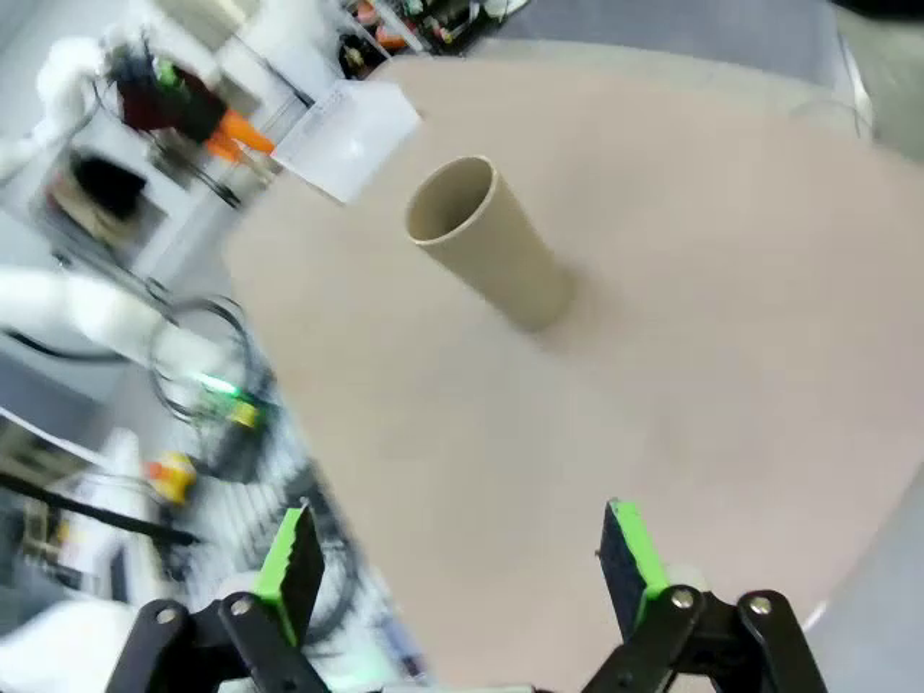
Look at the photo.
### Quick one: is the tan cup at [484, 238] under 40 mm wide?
no

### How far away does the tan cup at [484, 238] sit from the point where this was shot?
371 mm

